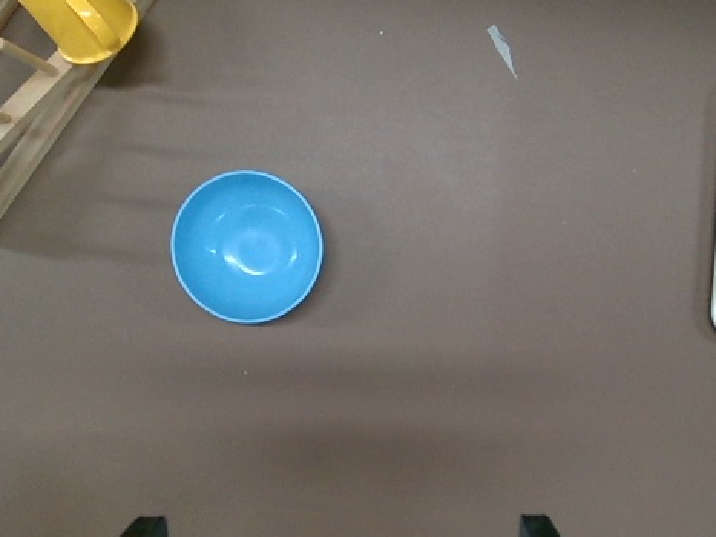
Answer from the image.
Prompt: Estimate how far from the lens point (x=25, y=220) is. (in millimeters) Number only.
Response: 594

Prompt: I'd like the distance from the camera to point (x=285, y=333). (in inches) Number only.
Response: 23.1

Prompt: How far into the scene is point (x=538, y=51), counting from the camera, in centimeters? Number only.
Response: 56.8

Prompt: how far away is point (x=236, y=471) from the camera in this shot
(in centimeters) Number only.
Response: 59.3

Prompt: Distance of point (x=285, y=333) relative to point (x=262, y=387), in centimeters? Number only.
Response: 5.9

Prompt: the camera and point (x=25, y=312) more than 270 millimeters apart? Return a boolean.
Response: true

